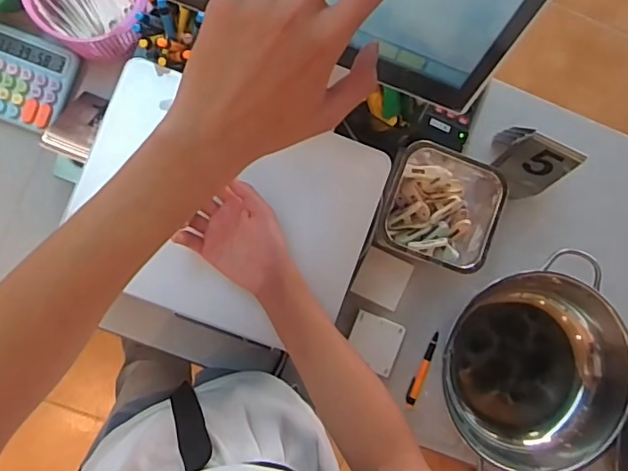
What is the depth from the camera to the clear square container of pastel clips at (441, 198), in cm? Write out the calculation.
Edge pixels: (386, 187), (497, 225)
Real size across the line of sight ≈ 17.5 cm
Size in pixels = √((497 - 386)² + (225 - 187)²) = 117 px
Focal length ≈ 530 px
Depth = focal length · real size / size in pixels = 530 · 17.5 / 117 = 79.3 cm
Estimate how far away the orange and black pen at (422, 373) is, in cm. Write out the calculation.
Edge pixels: (436, 331), (408, 406)
Real size across the line of sight ≈ 12.7 cm
Size in pixels = √((436 - 408)² + (406 - 331)²) = 80 px
Depth = focal length · real size / size in pixels = 530 · 12.7 / 80 = 84.1 cm
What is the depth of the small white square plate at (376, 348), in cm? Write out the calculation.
Edge pixels: (397, 323), (377, 374)
Real size across the line of sight ≈ 8.7 cm
Size in pixels = √((397 - 377)² + (374 - 323)²) = 55 px
Depth = focal length · real size / size in pixels = 530 · 8.7 / 55 = 83.8 cm
